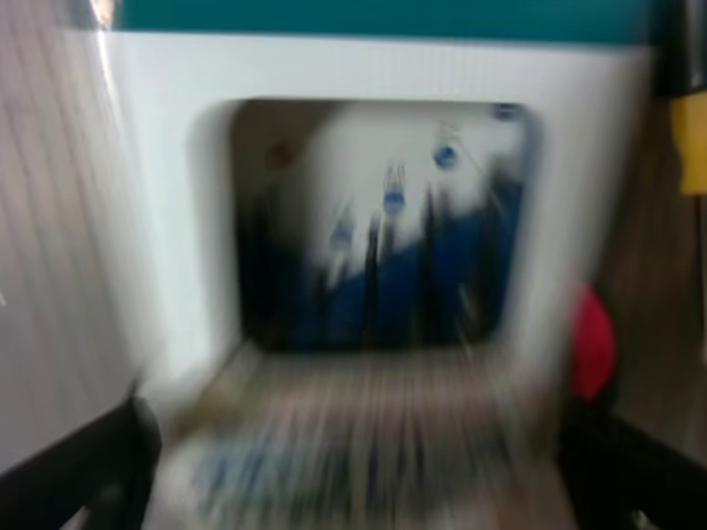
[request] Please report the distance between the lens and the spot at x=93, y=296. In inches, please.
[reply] The camera is 5.9 inches from the spot at x=93, y=296.
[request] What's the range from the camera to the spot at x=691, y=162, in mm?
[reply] Approximately 105 millimetres.
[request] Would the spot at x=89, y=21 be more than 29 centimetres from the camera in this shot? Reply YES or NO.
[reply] NO
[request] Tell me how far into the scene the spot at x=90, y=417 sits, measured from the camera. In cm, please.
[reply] Somewhere near 16.7 centimetres.
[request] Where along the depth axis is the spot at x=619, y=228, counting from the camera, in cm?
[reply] 12.7 centimetres.
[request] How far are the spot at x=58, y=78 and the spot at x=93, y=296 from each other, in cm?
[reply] 6.5 centimetres
